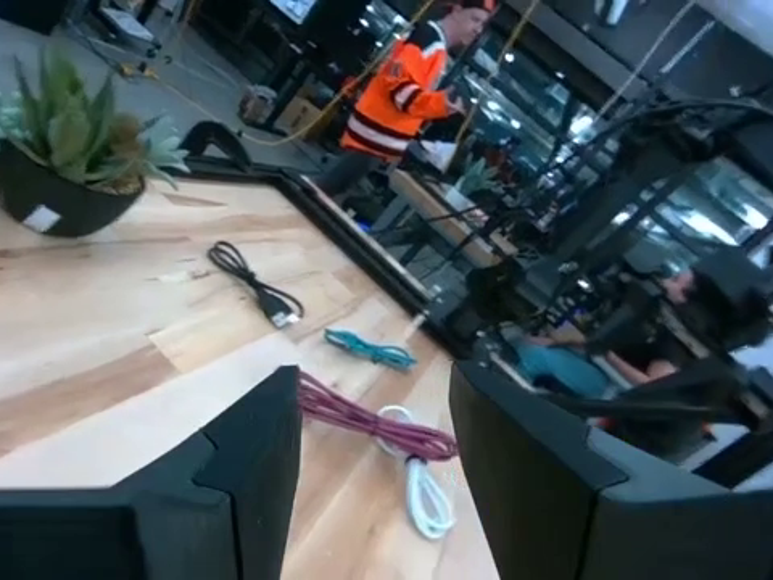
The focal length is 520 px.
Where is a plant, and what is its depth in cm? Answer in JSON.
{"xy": [105, 150], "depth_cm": 33.8}
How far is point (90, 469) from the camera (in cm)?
25.7
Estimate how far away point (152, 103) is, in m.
3.22
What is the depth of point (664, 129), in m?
0.62
